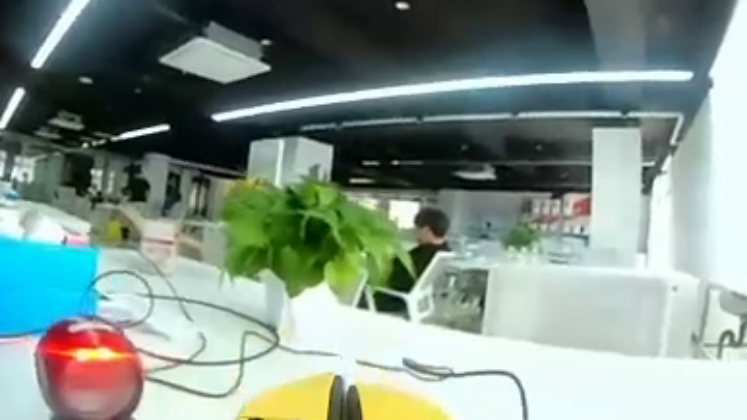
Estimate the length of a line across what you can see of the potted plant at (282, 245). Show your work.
Actual span: about 28.0 cm
Edge pixels: (227, 272), (363, 207)
Apparent span = sqrt((363 - 227)^2 + (272 - 207)^2) = 151 px
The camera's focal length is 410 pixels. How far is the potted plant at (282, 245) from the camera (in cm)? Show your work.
Distance from the camera = focal length * actual span / apparent span = 410 * 28.0 / 151 = 76.0 cm
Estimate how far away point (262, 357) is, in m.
0.609
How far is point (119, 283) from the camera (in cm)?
91.2
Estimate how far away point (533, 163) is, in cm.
525.5
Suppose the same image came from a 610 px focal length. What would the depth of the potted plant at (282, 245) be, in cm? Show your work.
Distance from the camera = focal length * actual span / apparent span = 610 * 28.0 / 151 = 113.1 cm
